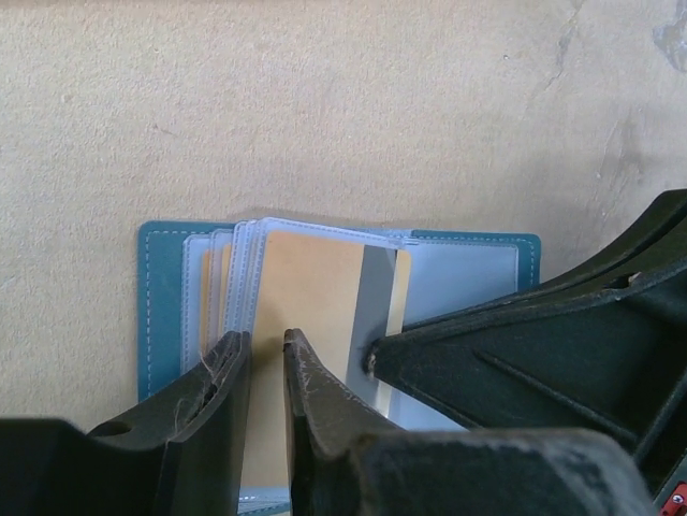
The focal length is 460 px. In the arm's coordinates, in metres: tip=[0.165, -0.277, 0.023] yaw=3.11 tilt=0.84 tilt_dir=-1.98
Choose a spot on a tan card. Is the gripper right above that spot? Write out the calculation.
Tan card: pixel (310, 290)
Spot straight below the gripper: (253, 333)
Offset right in the image ≈ 0.021 m
Offset up in the image ≈ 0.014 m
Image right, in the arm's axes = (cos(yaw), sin(yaw)) = (cos(3.11), sin(3.11)) = (-1.000, 0.032)
Image up, in the arm's axes = (-sin(yaw), cos(yaw)) = (-0.032, -1.000)
Move = offset right × image right + offset up × image up = 0.021 × (-1.000, 0.032) + 0.014 × (-0.032, -1.000) = (-0.021, -0.013) m
Goal = tip + move = (0.165, -0.277) + (-0.021, -0.013) = (0.144, -0.290) m
Distance to move = √((-0.021)² + (-0.013)²) = 0.025 m
Lined up (within 0.02 m)? 0.025 ≥ 0.02, so no
